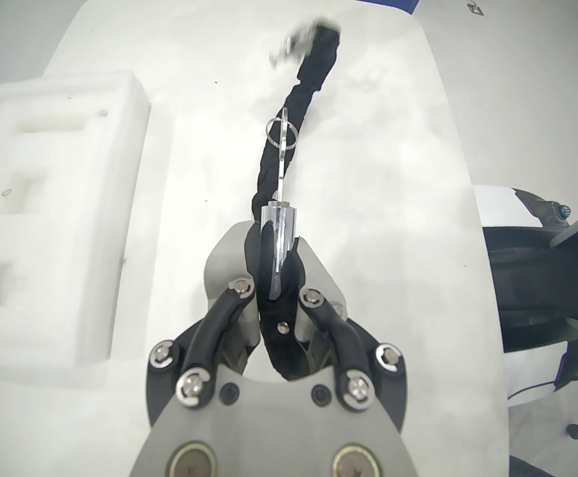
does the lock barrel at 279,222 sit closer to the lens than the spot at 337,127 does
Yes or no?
yes

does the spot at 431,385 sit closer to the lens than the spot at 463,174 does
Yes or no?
yes

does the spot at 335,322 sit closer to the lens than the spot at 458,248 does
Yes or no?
yes

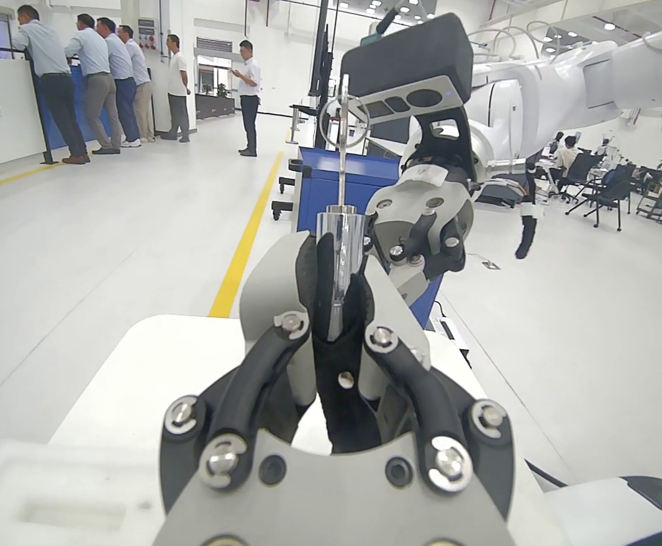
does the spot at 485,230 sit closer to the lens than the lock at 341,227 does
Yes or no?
no

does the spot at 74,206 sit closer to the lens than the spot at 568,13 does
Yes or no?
yes

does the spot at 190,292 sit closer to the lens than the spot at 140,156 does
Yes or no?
yes

